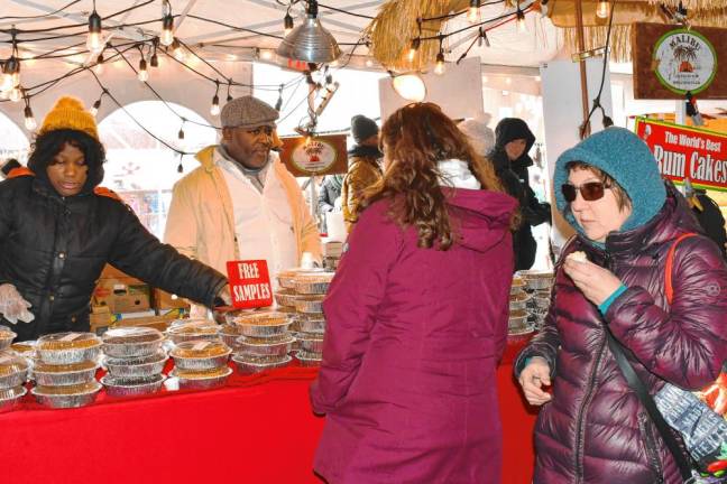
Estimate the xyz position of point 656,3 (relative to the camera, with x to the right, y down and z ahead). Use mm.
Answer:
(1582, -1285, 3791)

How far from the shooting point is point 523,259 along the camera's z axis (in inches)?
201

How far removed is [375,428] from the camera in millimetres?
1938

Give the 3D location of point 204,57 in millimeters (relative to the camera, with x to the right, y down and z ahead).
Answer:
(-2069, -2405, 9164)

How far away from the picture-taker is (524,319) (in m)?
3.04

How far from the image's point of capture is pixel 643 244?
5.80 feet

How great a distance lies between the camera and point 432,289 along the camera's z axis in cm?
190

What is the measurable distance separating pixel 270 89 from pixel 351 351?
8.48 metres

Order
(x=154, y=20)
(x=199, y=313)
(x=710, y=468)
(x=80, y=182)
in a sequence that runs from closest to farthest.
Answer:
(x=710, y=468) < (x=80, y=182) < (x=199, y=313) < (x=154, y=20)

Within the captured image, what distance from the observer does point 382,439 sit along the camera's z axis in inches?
75.8

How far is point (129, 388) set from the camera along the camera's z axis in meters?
2.29

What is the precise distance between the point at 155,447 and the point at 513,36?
27.0 ft

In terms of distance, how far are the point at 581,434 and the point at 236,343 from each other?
1321 mm

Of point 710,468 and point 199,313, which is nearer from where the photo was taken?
point 710,468

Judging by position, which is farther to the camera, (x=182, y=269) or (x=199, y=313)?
(x=199, y=313)

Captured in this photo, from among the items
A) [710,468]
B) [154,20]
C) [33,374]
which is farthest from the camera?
[154,20]

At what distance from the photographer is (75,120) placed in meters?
2.85

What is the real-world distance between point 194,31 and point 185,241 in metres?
5.50

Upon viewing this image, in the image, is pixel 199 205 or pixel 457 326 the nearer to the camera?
pixel 457 326

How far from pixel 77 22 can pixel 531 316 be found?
6516mm

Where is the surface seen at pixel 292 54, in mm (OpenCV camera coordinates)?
(-369, -973, 3643)

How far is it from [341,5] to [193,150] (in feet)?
11.1

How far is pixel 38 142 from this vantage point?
284 centimetres
